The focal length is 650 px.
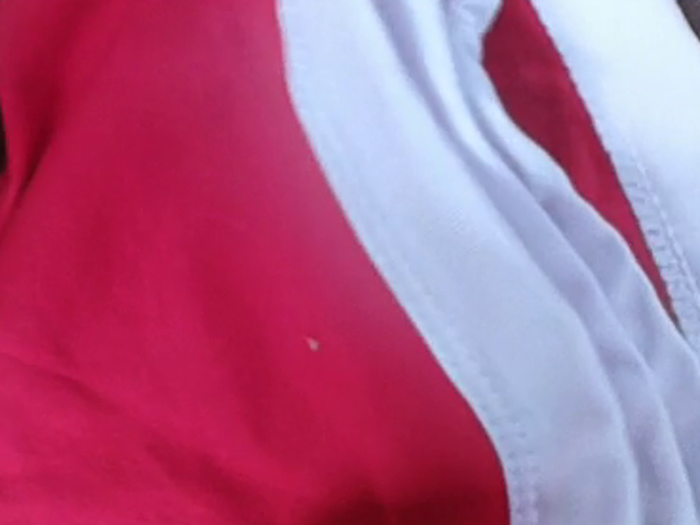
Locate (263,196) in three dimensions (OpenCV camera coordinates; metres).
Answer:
(-0.013, -0.010, 0.095)

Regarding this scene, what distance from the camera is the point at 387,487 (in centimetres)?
8.7

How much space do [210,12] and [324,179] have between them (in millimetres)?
34

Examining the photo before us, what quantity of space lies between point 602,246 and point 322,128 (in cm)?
4.0

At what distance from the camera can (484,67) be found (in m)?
0.083

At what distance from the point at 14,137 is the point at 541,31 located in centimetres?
8.9

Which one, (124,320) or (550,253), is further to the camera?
(124,320)

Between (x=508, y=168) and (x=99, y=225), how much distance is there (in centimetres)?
6.5

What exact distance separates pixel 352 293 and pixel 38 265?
0.055 metres

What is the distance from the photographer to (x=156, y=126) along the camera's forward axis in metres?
0.099

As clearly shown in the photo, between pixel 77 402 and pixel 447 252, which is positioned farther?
pixel 77 402

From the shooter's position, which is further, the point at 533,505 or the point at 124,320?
the point at 124,320

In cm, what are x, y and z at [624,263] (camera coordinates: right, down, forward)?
(3.6, 0.0, 7.9)

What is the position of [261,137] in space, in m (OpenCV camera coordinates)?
(-0.013, -0.019, 0.095)

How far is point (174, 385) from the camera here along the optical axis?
99 mm

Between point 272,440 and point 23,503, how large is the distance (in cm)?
5.1

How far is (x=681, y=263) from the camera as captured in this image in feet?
0.259

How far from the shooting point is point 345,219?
9.1 centimetres

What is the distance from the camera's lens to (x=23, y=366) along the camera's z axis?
0.339 feet

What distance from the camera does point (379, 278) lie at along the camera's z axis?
0.291 feet

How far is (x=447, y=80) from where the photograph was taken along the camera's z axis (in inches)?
3.11
